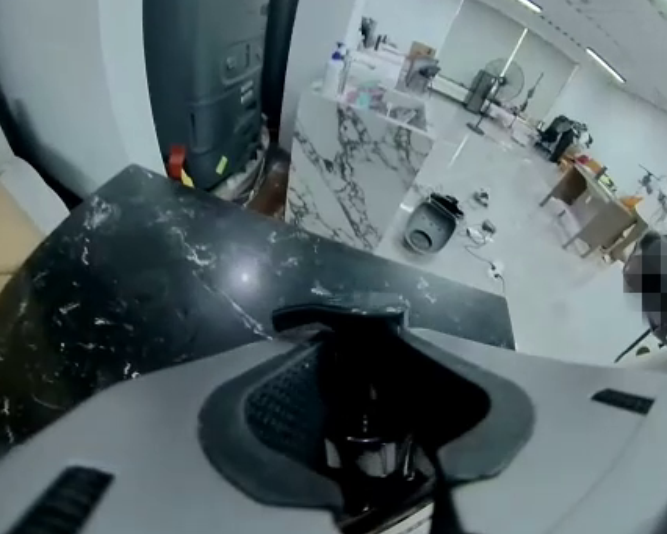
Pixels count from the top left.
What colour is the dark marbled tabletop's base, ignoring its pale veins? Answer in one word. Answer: Black
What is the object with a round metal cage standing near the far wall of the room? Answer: It is a standing electric fan.
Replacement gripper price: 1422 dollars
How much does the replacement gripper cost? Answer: 1422 dollars
Estimate depth: the spot at 481,14. Tell me briefly. Answer: Approximately 2.49 m.
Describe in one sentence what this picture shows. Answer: A wrist or gripper camera looks past a grey and black gripper over a marbled surface into a bright room with a marble-patterned counter, a desk, a fan and assorted items on the floor.
